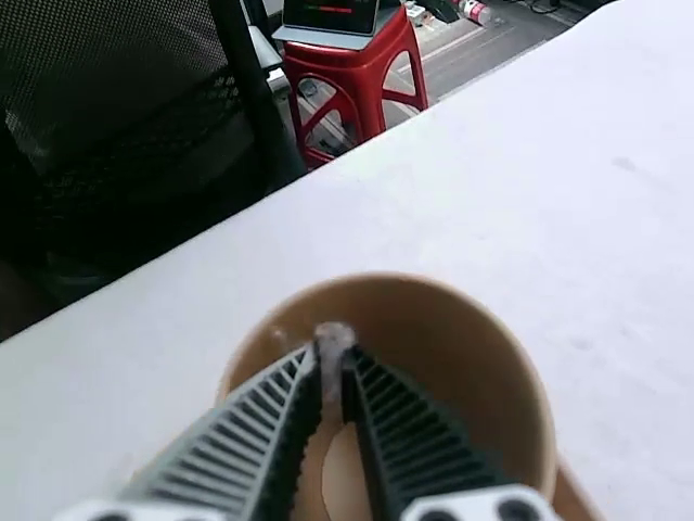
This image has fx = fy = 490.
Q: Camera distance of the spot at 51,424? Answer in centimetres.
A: 32.7 centimetres, roughly.
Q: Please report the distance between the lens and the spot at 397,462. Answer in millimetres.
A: I'd estimate 89 millimetres.
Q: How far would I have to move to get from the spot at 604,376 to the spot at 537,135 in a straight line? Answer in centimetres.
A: I get 20.7 centimetres.
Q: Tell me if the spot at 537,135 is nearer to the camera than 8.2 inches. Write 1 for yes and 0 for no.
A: 0
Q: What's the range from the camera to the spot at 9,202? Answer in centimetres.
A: I'd estimate 61.7 centimetres.
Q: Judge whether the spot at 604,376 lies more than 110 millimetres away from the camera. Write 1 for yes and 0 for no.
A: 1
